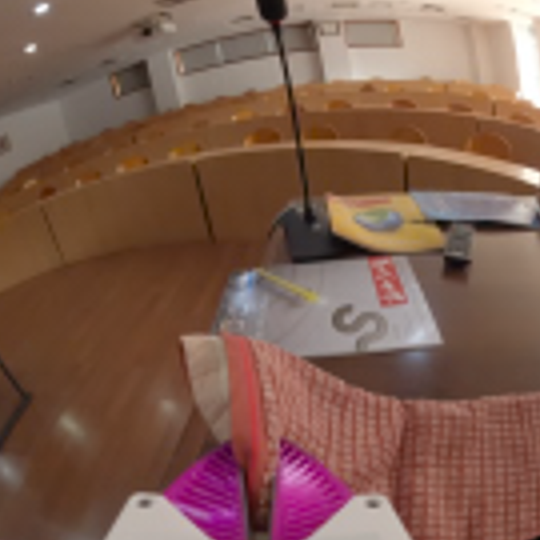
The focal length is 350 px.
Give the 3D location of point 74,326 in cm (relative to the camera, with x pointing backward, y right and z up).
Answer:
(-229.5, -145.9, -38.6)

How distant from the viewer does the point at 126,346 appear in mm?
2004

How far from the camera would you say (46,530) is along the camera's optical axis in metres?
0.927

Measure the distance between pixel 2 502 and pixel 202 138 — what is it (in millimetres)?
3893

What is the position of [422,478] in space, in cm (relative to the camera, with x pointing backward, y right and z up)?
(-21.6, 12.0, -15.7)

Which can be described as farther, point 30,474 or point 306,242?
point 30,474

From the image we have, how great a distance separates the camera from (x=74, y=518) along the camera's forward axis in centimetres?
100.3

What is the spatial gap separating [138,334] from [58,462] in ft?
3.217

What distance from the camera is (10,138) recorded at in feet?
17.850

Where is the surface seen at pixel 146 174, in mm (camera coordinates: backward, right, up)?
(-2908, -1089, 876)

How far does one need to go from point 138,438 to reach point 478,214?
61.64 inches

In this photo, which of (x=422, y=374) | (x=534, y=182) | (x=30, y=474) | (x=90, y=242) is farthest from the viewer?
(x=90, y=242)

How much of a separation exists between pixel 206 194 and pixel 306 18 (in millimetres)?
5098

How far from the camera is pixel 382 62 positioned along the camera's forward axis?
229.99 inches

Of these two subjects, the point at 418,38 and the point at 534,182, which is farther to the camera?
the point at 418,38

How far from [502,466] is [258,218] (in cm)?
270.7

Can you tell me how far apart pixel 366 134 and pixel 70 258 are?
3313mm

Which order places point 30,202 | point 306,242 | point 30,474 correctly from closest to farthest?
point 306,242 → point 30,474 → point 30,202

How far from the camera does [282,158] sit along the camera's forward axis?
8.059 feet

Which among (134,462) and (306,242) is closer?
(306,242)

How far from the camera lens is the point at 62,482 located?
1167 millimetres

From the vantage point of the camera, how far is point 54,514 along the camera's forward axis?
1.008 meters

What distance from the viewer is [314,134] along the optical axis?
2988 mm
